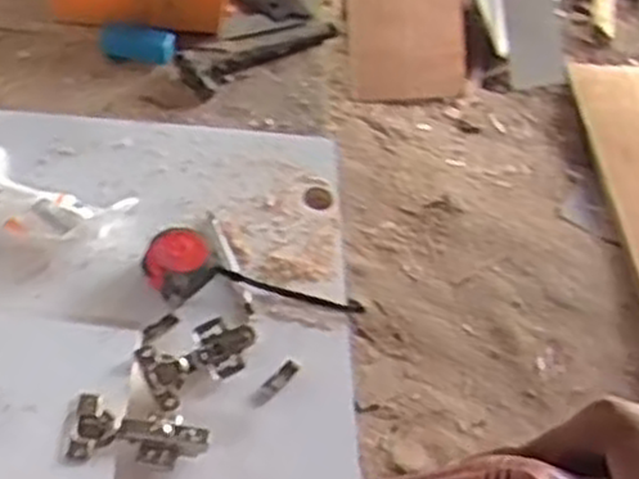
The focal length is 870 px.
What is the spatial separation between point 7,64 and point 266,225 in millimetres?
432

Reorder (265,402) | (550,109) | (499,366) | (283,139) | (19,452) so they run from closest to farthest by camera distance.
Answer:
(19,452), (265,402), (283,139), (499,366), (550,109)

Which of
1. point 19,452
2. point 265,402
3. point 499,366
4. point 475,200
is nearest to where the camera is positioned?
point 19,452

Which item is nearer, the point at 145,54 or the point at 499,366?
the point at 145,54

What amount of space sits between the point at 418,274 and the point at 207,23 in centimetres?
108.8

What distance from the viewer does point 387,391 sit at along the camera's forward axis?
1906mm

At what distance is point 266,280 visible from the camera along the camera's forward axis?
875 mm

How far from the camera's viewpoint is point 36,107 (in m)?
1.035

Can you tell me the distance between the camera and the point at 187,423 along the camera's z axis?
748 millimetres

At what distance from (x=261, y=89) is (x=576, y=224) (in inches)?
57.48

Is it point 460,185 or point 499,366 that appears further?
point 460,185

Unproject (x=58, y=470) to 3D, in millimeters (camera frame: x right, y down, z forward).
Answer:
(-208, 184, 691)

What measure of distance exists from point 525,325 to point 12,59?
4.517ft

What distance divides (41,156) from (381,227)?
132.5 cm

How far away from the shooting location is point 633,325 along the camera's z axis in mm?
2115

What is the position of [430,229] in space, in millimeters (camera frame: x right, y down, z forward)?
(279, -28, 2231)

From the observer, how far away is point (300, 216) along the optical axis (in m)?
0.943

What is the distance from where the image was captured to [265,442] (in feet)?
2.478

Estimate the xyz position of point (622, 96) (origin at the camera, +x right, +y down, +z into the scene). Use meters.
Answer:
(0.895, -0.424, 2.621)

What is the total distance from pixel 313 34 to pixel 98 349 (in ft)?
1.907

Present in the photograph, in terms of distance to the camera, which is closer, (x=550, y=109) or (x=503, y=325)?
(x=503, y=325)

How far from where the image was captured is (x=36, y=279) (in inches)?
32.68

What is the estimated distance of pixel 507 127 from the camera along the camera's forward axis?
2540 millimetres
